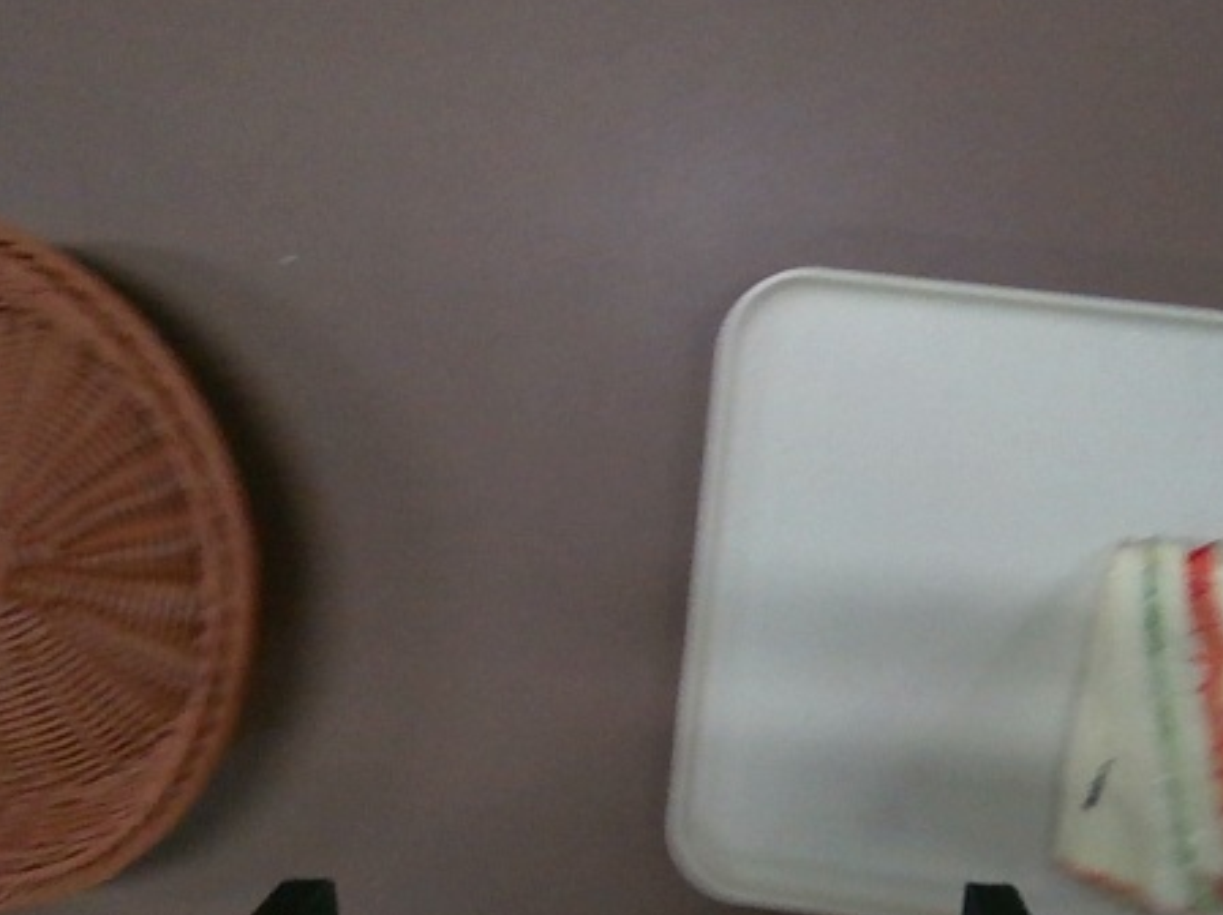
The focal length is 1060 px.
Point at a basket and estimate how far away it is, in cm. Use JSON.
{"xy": [23, 592], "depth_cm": 45.8}
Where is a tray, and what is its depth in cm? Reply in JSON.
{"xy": [949, 597], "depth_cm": 42.8}
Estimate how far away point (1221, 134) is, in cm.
39.0
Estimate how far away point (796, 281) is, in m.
0.411
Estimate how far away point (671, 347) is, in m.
0.425
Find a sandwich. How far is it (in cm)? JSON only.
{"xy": [1172, 731], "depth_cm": 42.0}
